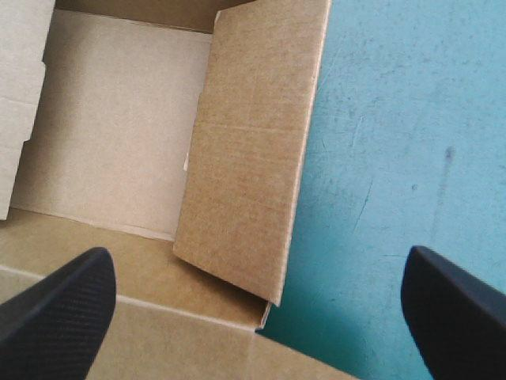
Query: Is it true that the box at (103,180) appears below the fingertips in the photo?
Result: No.
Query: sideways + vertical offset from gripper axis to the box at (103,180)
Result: Shift 12.8 centimetres left and 5.1 centimetres down.
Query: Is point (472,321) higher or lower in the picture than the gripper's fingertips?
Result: Point (472,321) is lower in the picture.
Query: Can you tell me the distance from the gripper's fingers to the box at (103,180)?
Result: Something like 24.8 centimetres.
